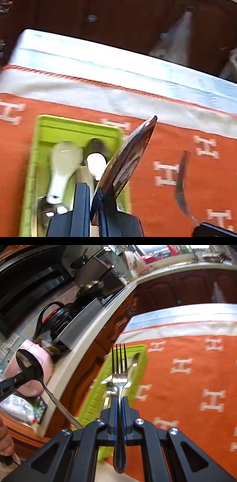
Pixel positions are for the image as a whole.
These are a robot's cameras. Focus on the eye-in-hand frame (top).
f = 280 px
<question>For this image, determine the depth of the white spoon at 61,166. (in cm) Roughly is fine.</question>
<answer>The white spoon at 61,166 sits about 35 cm away.</answer>
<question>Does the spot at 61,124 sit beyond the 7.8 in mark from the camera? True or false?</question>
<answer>True.</answer>
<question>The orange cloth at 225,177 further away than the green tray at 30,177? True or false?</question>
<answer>True.</answer>
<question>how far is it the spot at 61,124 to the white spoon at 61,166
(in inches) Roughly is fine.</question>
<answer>approx 2 in</answer>
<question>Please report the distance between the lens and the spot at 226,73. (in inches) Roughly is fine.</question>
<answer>Its depth is about 55 in.</answer>
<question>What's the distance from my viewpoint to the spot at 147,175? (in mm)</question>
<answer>Roughly 406 mm.</answer>
